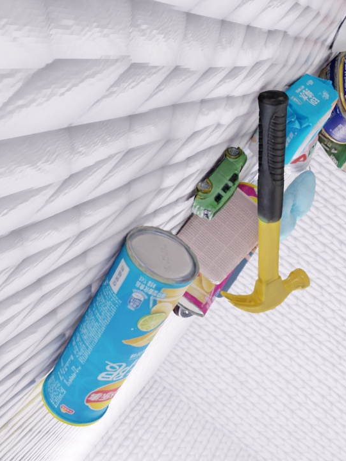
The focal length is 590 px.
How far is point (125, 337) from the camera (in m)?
0.517
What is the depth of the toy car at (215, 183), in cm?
65.5
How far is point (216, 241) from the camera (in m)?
0.863
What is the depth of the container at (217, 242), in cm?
76.3
